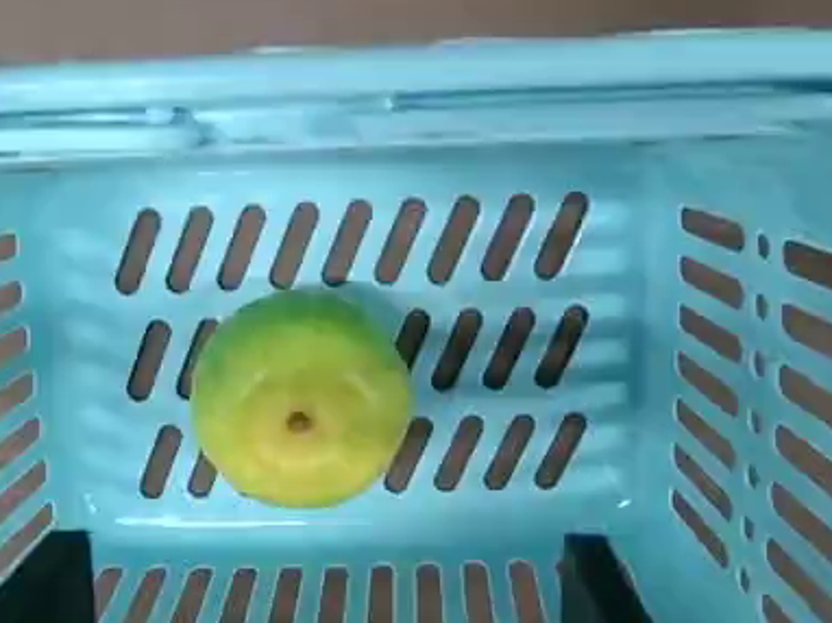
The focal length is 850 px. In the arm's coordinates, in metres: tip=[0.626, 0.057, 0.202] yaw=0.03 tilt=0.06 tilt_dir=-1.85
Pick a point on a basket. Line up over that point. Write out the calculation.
Basket: at (547, 68)
Spot straight below the gripper: (368, 337)
Offset right in the image ~ 0.041 m
Offset up in the image ~ 0.088 m
Image right, in the arm's axes = (cos(yaw), sin(yaw)) = (cos(0.03), sin(0.03)) = (1.000, 0.030)
Image up, in the arm's axes = (-sin(yaw), cos(yaw)) = (-0.030, 1.000)
Move = offset right * image right + offset up * image up = 0.041 * (1.000, 0.030) + 0.088 * (-0.030, 1.000) = (0.038, 0.089) m
Target = tip + move = (0.626, 0.057) + (0.038, 0.089) = (0.664, 0.146) m
Length of the move = sqrt(0.038**2 + 0.089**2) = 0.097 m
Lined up before moving (within 0.02 m)? 0.097 >= 0.02, so no
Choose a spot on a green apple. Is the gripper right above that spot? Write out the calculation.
Green apple: at (303, 401)
Spot straight below the gripper: (368, 337)
Offset right in the image ~ -0.022 m
Offset up in the image ~ -0.018 m
Image right, in the arm's axes = (cos(yaw), sin(yaw)) = (cos(0.03), sin(0.03)) = (1.000, 0.030)
Image up, in the arm's axes = (-sin(yaw), cos(yaw)) = (-0.030, 1.000)
Move = offset right * image right + offset up * image up = -0.022 * (1.000, 0.030) + (-0.018) * (-0.030, 1.000) = (-0.021, -0.019) m
Target = tip + move = (0.626, 0.057) + (-0.021, -0.019) = (0.605, 0.038) m
Length of the move = sqrt((-0.021)**2 + (-0.019)**2) = 0.028 m
Lined up (within 0.02 m)? 0.028 >= 0.02, so no
